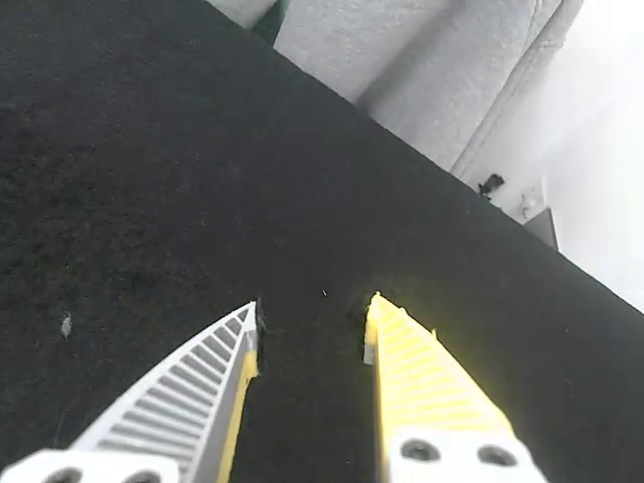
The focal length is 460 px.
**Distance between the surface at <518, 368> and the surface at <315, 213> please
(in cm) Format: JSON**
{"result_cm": 18.9}

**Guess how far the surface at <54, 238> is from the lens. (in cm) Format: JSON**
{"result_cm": 23.3}

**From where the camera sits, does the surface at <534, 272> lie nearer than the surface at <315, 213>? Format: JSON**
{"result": false}

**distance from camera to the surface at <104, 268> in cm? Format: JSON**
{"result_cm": 23.6}

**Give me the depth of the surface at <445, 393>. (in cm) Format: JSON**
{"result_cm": 9.1}

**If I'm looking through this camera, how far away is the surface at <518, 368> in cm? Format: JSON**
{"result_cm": 33.7}

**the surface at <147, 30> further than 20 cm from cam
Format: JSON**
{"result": true}

